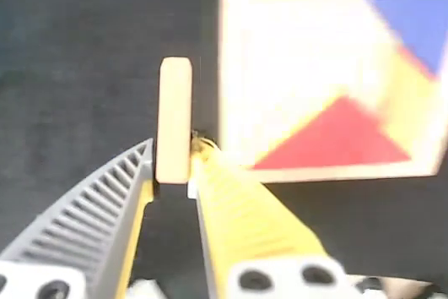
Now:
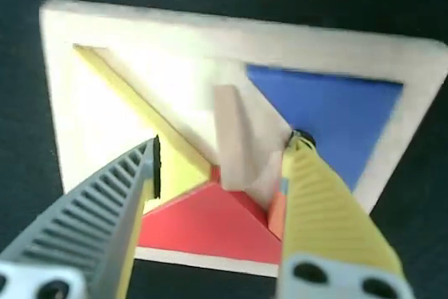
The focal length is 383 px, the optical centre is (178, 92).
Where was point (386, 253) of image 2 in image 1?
on the gripper
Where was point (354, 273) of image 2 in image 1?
on the gripper
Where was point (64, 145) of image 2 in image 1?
[221, 83]
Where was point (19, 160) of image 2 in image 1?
hidden
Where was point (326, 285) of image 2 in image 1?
on the gripper
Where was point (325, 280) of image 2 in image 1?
on the gripper
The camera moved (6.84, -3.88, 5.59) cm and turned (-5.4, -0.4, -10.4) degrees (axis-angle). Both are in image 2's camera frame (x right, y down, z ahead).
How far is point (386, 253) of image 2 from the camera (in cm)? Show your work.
Match in image 1: it moves with the camera, so can't triangulate
Depth: about 7.9 cm
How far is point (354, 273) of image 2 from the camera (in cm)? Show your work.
Match in image 1: it moves with the camera, so can't triangulate
Depth: about 7.2 cm
